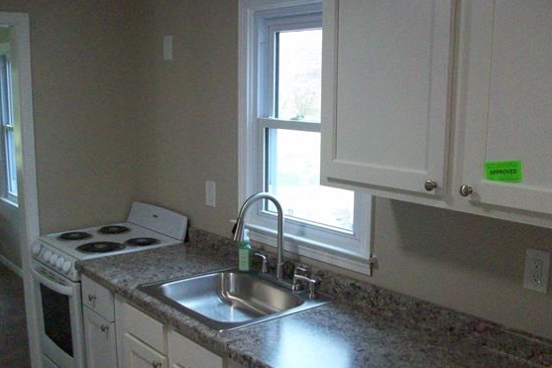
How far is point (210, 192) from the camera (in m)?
3.146
